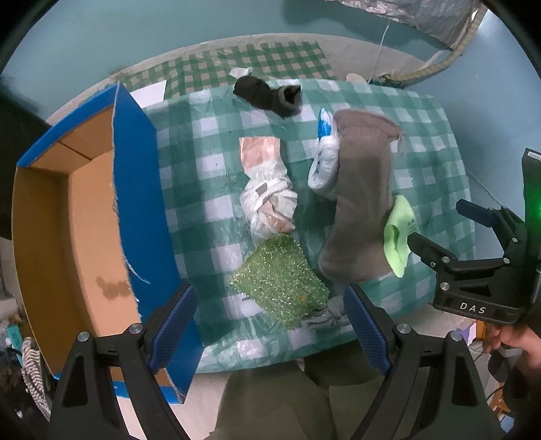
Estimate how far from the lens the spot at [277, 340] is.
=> approx. 237 millimetres
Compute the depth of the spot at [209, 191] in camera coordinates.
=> approx. 242 millimetres
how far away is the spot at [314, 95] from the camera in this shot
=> approx. 264 millimetres
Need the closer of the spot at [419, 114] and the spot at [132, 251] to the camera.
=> the spot at [132, 251]
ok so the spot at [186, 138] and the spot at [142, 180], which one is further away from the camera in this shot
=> the spot at [186, 138]
